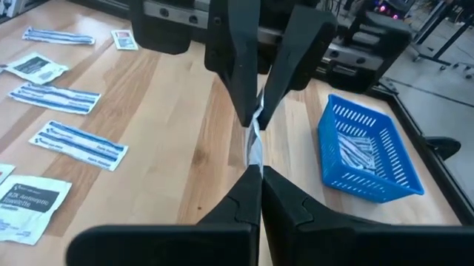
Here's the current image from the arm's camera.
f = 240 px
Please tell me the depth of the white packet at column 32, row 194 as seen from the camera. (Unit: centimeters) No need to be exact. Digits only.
21
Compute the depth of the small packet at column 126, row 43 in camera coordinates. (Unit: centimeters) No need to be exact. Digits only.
41
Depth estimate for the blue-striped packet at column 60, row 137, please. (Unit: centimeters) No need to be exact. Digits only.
26
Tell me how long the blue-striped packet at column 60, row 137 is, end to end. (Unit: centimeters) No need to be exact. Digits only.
9
